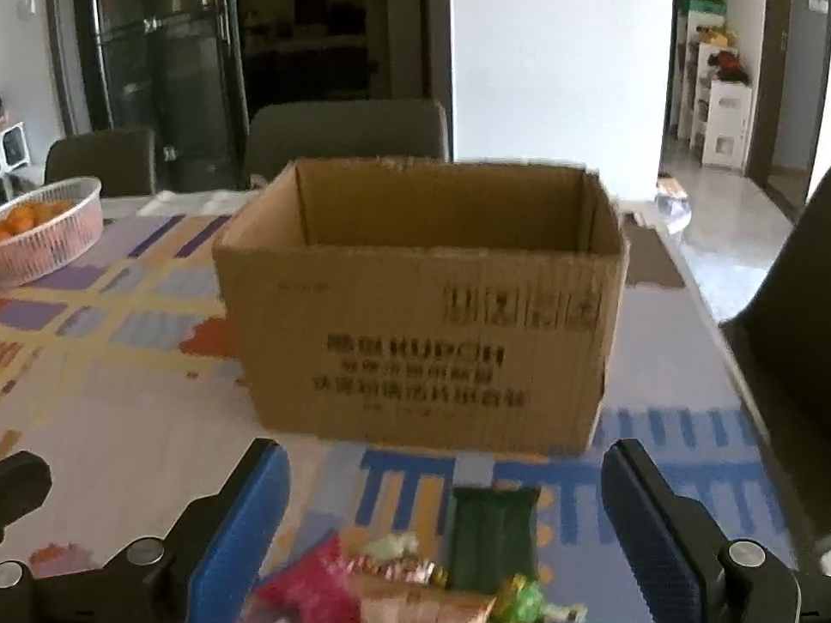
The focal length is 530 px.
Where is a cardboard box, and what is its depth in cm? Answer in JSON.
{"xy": [402, 300], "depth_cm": 27.8}
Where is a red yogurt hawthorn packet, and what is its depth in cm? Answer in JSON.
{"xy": [311, 587], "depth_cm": 22.7}
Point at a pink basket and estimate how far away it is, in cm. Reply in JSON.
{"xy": [49, 246], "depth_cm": 57.3}
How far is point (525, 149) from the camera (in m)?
1.44
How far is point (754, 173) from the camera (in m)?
3.09
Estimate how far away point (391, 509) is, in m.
0.30
